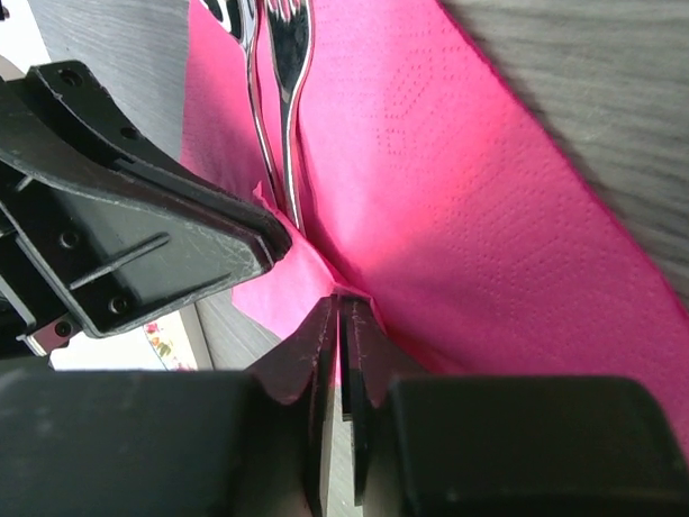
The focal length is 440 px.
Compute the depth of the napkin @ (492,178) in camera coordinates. Roughly 0.089 metres from the viewpoint.
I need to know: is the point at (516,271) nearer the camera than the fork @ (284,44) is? Yes.
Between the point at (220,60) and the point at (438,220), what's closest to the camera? I'd say the point at (438,220).
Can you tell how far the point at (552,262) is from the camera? I'd say 0.086 metres.
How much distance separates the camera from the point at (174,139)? Somewhere near 0.240 metres.
